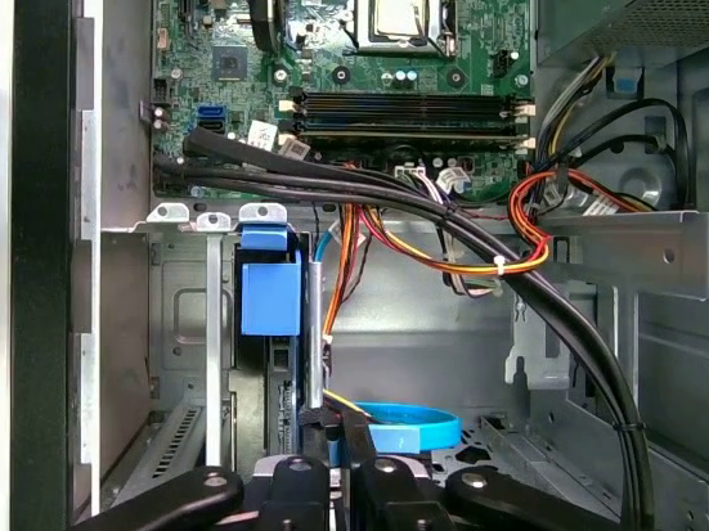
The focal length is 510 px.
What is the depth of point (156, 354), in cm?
33.3
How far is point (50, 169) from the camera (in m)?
0.165
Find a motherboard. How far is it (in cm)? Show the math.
Location: (359, 39)
Edge pixels: (153, 57), (529, 57)
Apparent size = 529 - 153 = 376 px
Real size ≈ 24.4 cm
Distance = focal length × real size / apparent size = 510 × 24.4 / 376 = 33.1 cm
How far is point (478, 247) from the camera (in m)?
0.260
